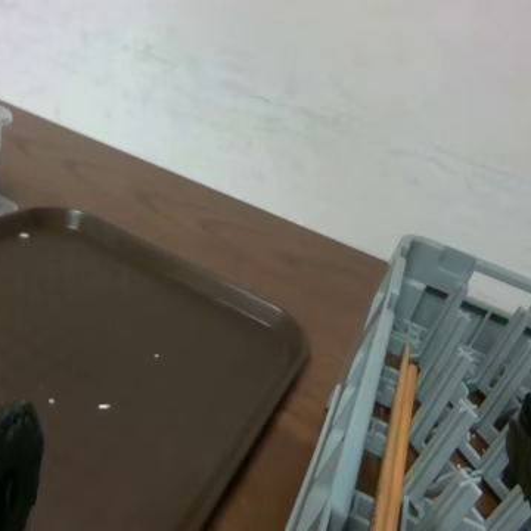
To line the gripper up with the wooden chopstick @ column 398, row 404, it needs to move 96 mm to the right.
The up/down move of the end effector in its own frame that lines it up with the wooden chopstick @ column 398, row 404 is 174 mm down.
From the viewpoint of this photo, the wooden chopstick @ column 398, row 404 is 358 mm away.
